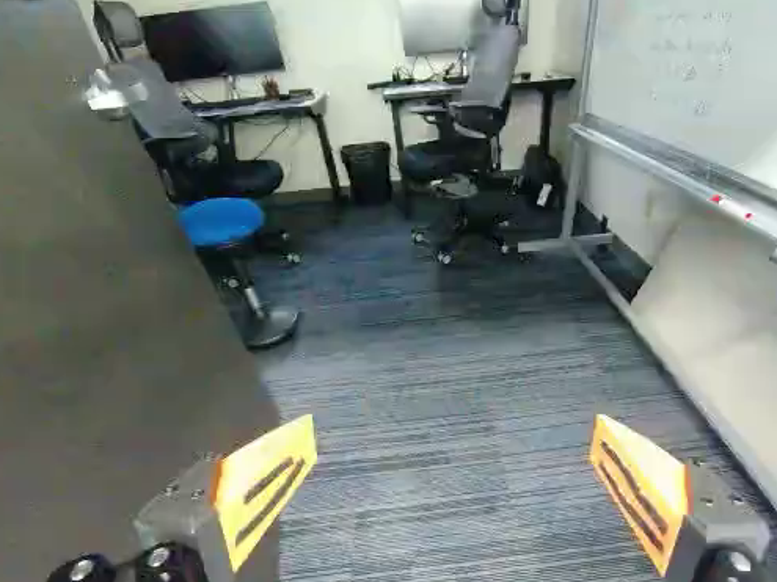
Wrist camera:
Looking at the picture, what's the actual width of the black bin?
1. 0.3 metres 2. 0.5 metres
1
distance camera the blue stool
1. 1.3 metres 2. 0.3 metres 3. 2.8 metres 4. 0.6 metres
1
